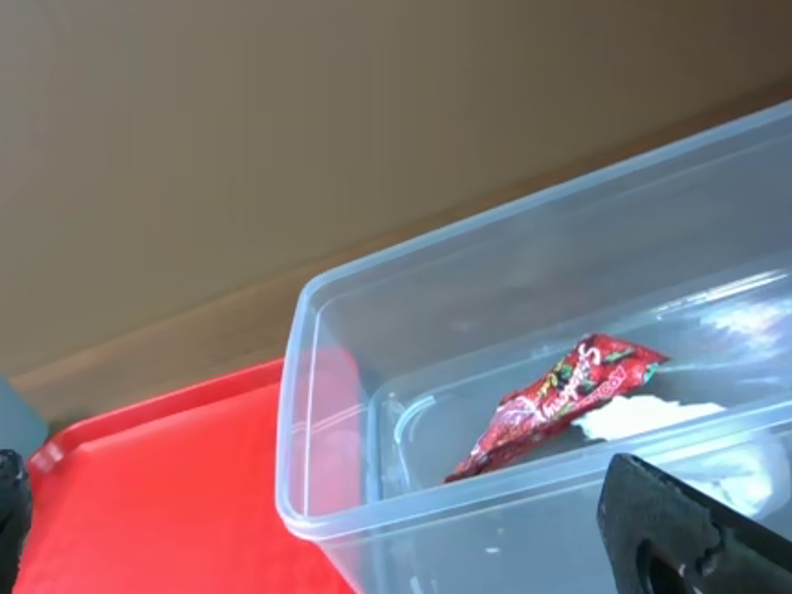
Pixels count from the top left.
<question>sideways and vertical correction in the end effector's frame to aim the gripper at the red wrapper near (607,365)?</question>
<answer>right 157 millimetres and down 114 millimetres</answer>
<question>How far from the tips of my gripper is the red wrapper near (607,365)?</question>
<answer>277 millimetres</answer>
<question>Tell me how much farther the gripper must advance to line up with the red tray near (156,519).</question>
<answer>210 millimetres</answer>
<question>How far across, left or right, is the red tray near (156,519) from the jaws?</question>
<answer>left 105 millimetres</answer>
